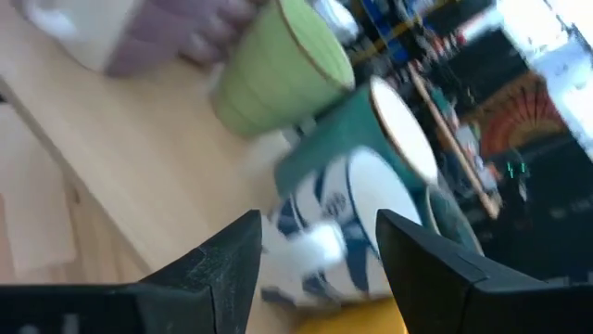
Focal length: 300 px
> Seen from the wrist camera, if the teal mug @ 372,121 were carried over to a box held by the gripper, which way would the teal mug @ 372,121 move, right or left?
Left
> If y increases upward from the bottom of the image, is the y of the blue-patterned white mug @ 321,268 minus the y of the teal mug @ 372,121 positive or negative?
Negative
